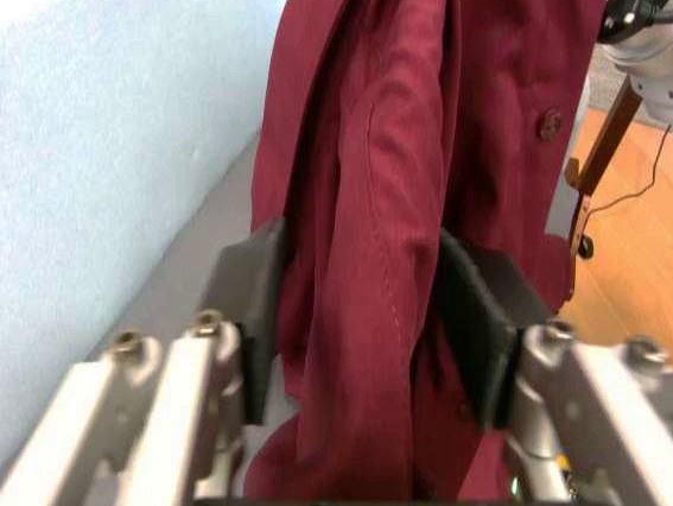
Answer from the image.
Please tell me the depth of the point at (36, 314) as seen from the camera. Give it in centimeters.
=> 52.6 centimeters
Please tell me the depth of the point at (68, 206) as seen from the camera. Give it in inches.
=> 20.8 inches
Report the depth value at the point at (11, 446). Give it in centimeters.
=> 53.8 centimeters
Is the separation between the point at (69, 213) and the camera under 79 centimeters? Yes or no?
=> Yes
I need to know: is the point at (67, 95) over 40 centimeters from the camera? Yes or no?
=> Yes
